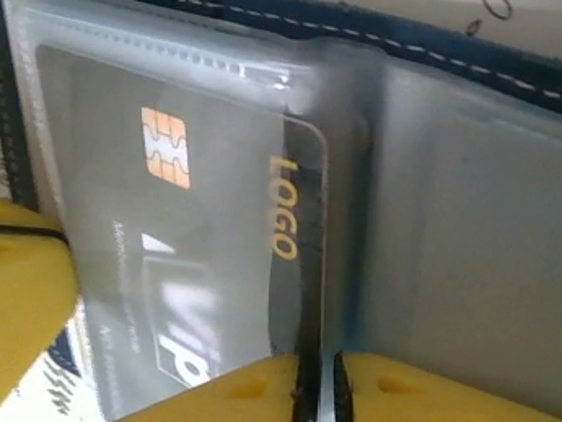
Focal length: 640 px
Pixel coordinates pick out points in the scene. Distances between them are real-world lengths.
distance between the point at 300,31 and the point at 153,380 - 72 millimetres
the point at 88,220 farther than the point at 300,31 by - 28 millimetres
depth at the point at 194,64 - 82 millimetres
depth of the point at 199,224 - 93 millimetres
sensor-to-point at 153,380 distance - 122 millimetres
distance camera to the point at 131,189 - 100 millimetres
